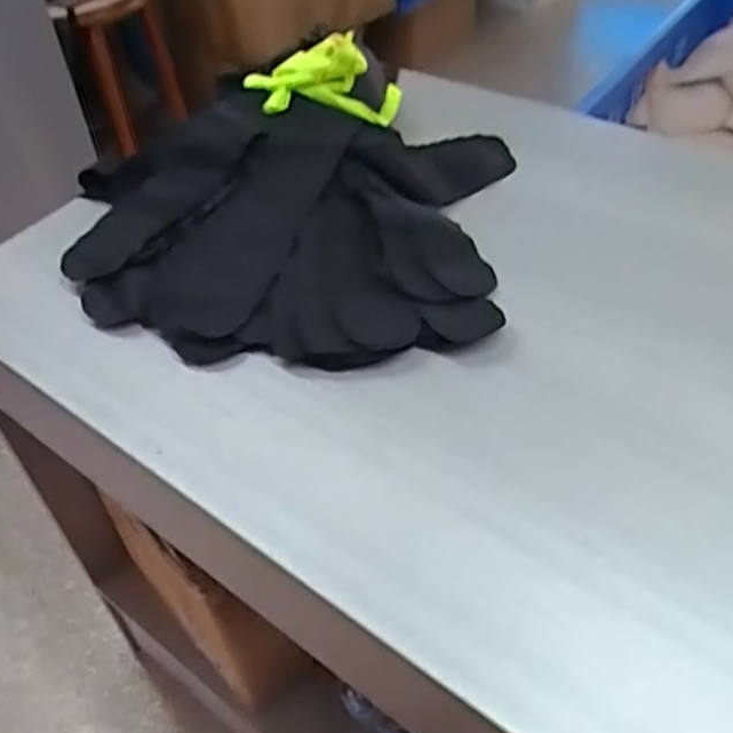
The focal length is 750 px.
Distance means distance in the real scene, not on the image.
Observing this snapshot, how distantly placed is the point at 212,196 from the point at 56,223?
16.3 centimetres

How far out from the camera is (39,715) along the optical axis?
44.03 inches

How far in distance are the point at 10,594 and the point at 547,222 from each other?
3.481ft

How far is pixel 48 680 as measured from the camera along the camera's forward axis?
1.14 metres

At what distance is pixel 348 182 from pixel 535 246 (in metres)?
0.18

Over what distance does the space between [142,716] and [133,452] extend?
75.8 centimetres

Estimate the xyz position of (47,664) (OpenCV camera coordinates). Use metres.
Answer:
(-0.494, 0.461, 1.157)

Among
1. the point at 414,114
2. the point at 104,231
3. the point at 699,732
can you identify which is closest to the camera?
the point at 699,732

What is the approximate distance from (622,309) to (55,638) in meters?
1.01

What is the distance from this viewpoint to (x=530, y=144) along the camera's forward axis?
0.76m

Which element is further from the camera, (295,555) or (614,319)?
(614,319)

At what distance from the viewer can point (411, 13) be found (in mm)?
1990

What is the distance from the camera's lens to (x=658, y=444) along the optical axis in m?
0.51

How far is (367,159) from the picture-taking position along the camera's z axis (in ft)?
2.22

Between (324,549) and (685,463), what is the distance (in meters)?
0.24

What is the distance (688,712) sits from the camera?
40.2 cm

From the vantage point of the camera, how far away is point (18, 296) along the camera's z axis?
0.65 m

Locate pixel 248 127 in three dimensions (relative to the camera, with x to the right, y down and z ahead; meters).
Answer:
(-0.111, -0.225, 0.683)

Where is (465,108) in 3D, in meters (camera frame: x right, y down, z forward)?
(0.104, -0.270, 0.771)

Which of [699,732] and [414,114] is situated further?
[414,114]

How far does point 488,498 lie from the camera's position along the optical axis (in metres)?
0.50

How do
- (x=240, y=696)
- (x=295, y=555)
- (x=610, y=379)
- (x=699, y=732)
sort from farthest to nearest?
1. (x=240, y=696)
2. (x=610, y=379)
3. (x=295, y=555)
4. (x=699, y=732)

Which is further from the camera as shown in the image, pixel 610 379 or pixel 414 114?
pixel 414 114
